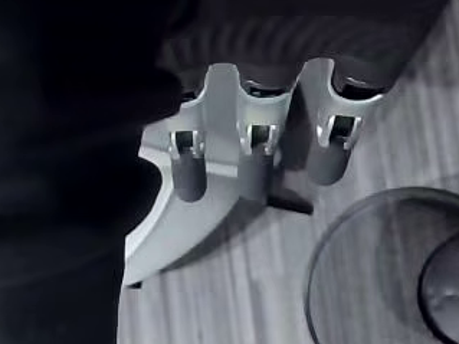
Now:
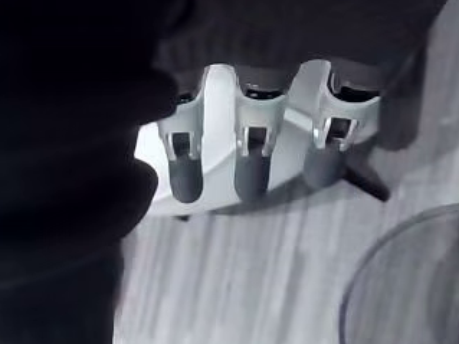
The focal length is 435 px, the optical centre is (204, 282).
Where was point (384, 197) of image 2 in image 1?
[309, 210]
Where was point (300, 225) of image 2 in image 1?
[245, 257]
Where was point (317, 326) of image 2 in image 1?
[293, 343]
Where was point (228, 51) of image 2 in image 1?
on the gripper
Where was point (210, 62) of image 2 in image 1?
on the gripper
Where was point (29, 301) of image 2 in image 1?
on the gripper
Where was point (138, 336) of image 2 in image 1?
out of view
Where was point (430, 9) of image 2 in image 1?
on the gripper
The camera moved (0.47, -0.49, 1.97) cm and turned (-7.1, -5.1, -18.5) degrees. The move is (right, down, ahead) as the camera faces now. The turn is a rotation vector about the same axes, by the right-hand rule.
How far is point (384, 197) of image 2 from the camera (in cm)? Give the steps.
Same point in image 1: (309, 210)
Lens distortion: small
Without the rotation = (309, 210) rotated by (7.1, 5.1, 18.5) degrees = (381, 197)
Shift in x = 381 - 384 = -3 px, too small to triangulate
Depth by eye ≈ 73.2 cm
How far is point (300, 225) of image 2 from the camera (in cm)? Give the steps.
Same point in image 1: (245, 257)
Lens distortion: small
Without the rotation = (245, 257) rotated by (7.1, 5.1, 18.5) degrees = (299, 224)
Shift in x = 299 - 300 = -1 px, too small to triangulate
Depth by eye ≈ 88.4 cm
